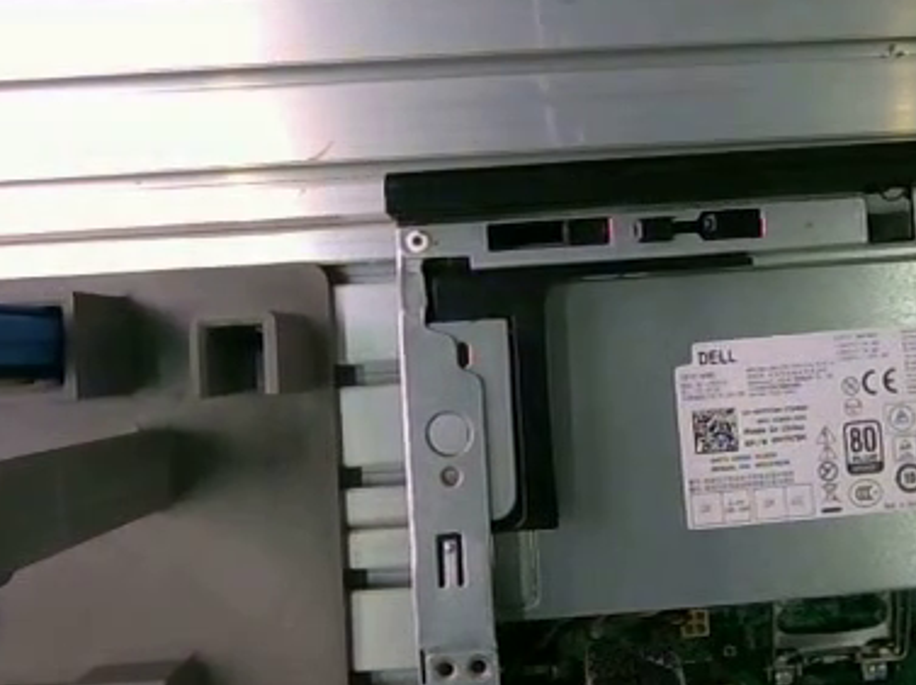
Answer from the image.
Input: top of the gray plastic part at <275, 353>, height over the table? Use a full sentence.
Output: Measured up from the table, the highest point of the gray plastic part at <275, 353> is at 45 millimeters.
